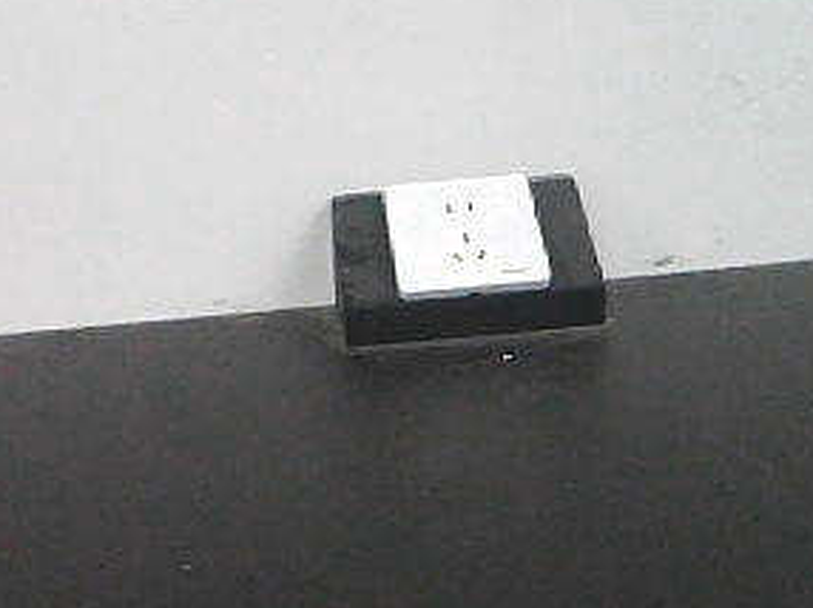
- the wall socket est. width (m): 0.084
- range to the wall socket (m): 0.802
